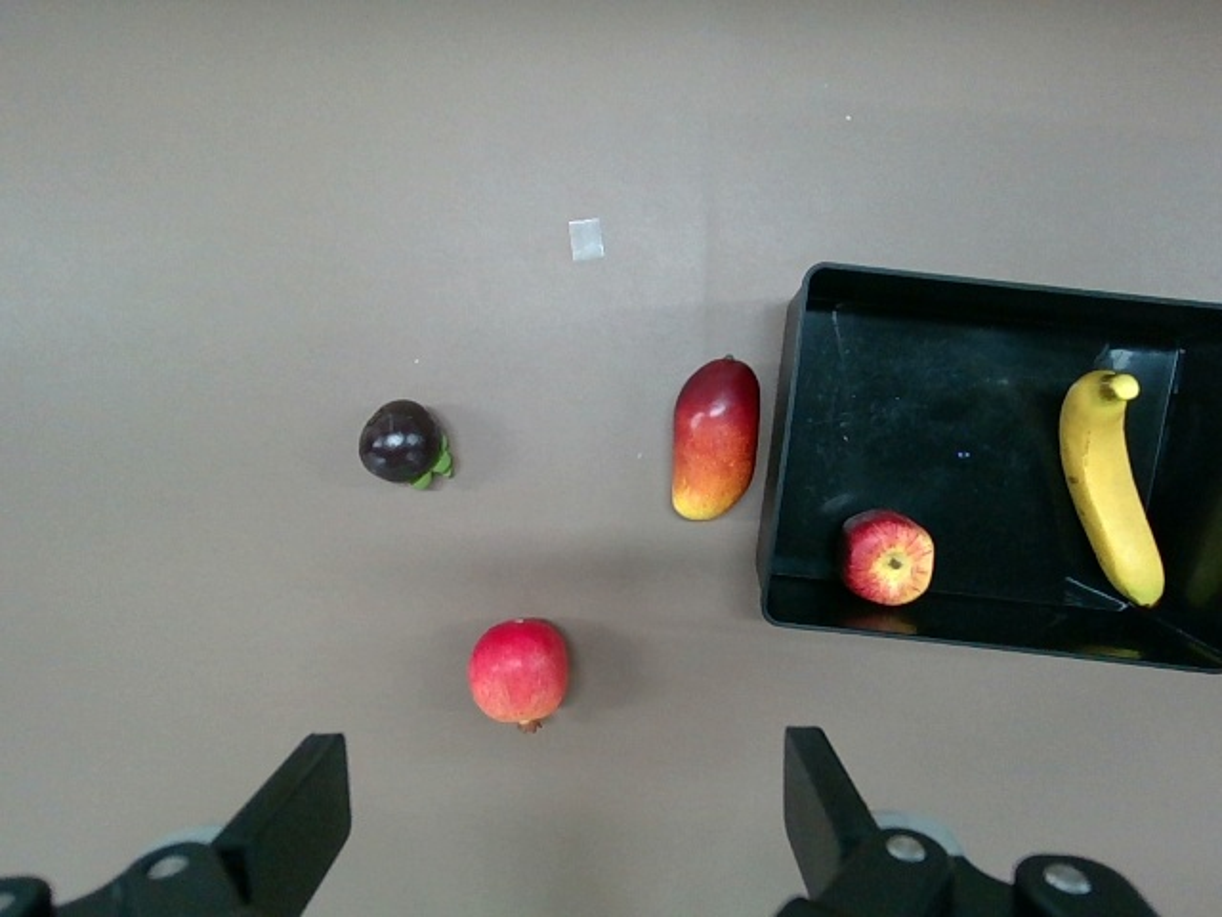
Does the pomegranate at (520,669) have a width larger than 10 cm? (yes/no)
No
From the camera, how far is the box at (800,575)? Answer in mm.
596 mm
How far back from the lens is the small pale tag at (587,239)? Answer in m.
0.567 m
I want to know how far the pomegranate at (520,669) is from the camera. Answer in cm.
55.0 cm
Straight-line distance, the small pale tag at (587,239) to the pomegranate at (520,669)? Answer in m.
0.329 m
